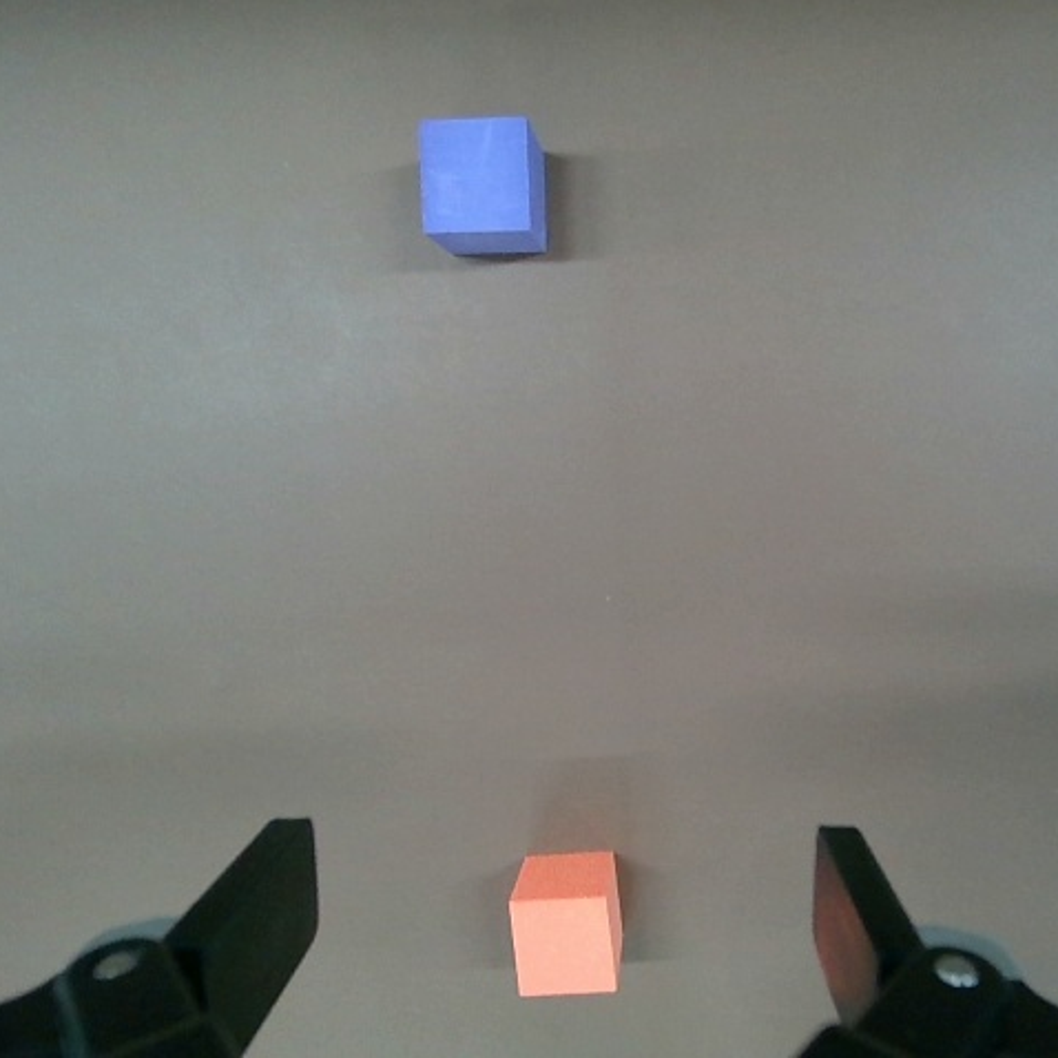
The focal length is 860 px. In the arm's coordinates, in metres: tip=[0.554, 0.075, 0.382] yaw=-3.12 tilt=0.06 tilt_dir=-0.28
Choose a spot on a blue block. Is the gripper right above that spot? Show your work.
Blue block: pixel (483, 162)
Spot straight below the gripper: (641, 564)
Error right in the picture: about -0.080 m
Error up in the picture: about 0.229 m
Picture right, in the arm's axes = (cos(yaw), sin(yaw)) = (cos(-3.12), sin(-3.12)) = (-1.000, -0.022)
Picture up, in the arm's axes = (-sin(yaw), cos(yaw)) = (0.022, -1.000)
Move = error right * picture right + error up * picture up = -0.080 * (-1.000, -0.022) + 0.229 * (0.022, -1.000) = (0.085, -0.227) m
Goal = tip + move = (0.554, 0.075) + (0.085, -0.227) = (0.639, -0.152) m
Distance to move = sqrt(0.085^2 + (-0.227)^2) = 0.242 m
Lined up (within 0.02 m)? 0.242 >= 0.02, so no
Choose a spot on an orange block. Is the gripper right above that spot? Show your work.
Orange block: pixel (567, 930)
Spot straight below the gripper: (641, 564)
Error right in the picture: about -0.046 m
Error up in the picture: about -0.217 m
Picture right, in the arm's axes = (cos(yaw), sin(yaw)) = (cos(-3.12), sin(-3.12)) = (-1.000, -0.022)
Picture up, in the arm's axes = (-sin(yaw), cos(yaw)) = (0.022, -1.000)
Move = error right * picture right + error up * picture up = -0.046 * (-1.000, -0.022) + (-0.217) * (0.022, -1.000) = (0.041, 0.218) m
Goal = tip + move = (0.554, 0.075) + (0.041, 0.218) = (0.595, 0.293) m
Distance to move = sqrt(0.041^2 + 0.218^2) = 0.222 m
Lined up (within 0.02 m)? 0.222 >= 0.02, so no
